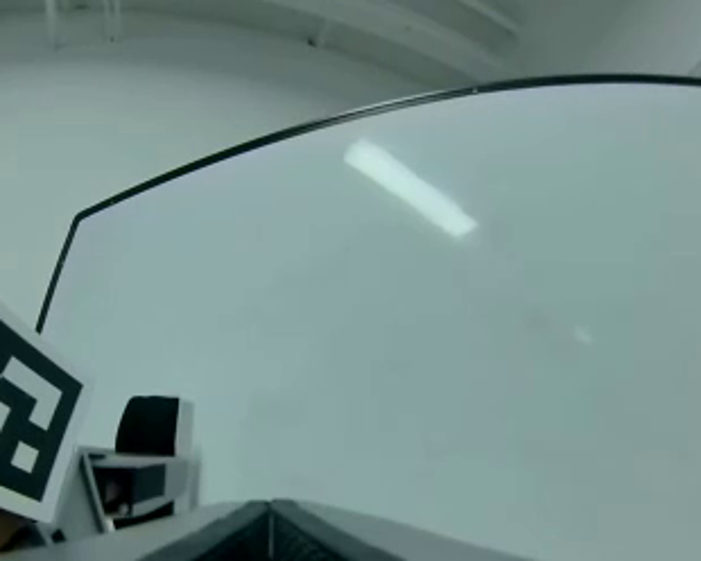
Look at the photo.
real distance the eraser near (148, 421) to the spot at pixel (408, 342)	0.20m
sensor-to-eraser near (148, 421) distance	0.20m
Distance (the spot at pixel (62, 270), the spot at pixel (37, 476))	0.48m
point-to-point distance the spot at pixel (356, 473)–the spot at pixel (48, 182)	1.19m
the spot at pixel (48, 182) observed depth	0.80m
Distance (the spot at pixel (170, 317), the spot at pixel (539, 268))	0.34m
